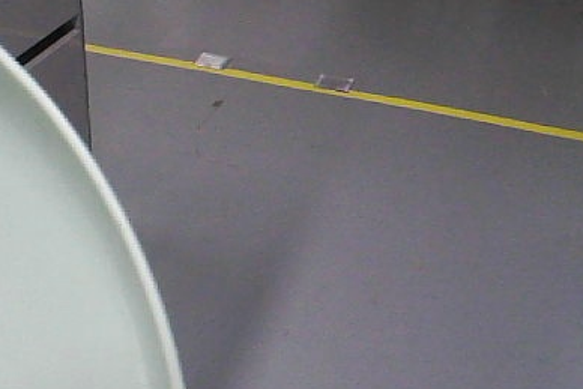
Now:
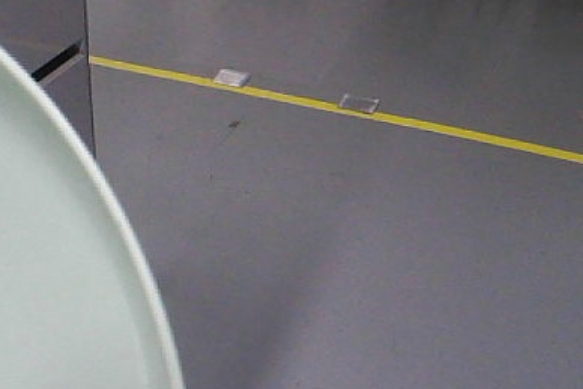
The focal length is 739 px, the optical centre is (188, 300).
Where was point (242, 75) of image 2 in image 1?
[223, 58]
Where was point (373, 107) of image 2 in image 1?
[348, 86]
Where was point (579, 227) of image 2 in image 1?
[543, 191]
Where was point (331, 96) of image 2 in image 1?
[308, 77]
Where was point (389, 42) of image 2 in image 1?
[362, 26]
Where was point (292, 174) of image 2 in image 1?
[274, 149]
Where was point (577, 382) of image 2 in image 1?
[544, 327]
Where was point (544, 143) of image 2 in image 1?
[510, 116]
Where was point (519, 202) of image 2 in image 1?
[487, 169]
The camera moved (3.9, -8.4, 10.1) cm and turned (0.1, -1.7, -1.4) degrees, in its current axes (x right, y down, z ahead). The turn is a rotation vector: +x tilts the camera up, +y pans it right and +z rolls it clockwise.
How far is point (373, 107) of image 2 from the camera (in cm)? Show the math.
Match in image 1: (348, 86)
Lens distortion: small
Corrected for the turn = (348, 86) rotated by (-0.1, 1.7, 1.4) degrees = (376, 90)
Shift in y = 90 - 107 = -17 px
Pixels from centre = 90 - 300 = -210 px
Depth = (focal length * move down - pixels from centre * move ahead) / shift = (739 * (-8.4) - (-210) * 10.1) / (-17) = (-6207.6 - (-2121)) / (-17) = -4086.6 / (-17) = 240.4 cm
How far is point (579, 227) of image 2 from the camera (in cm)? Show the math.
Match in image 1: (543, 191)
Lens distortion: small
Corrected for the turn = (543, 191) rotated by (-0.1, 1.7, 1.4) degrees = (573, 200)
Shift in y = 200 - 227 = -27 px
Pixels from centre = 200 - 300 = -100 px
Depth = (focal length * move down - pixels from centre * move ahead) / shift = (739 * (-8.4) - (-100) * 10.1) / (-27) = (-6207.6 - (-1010)) / (-27) = -5197.6 / (-27) = 192.5 cm
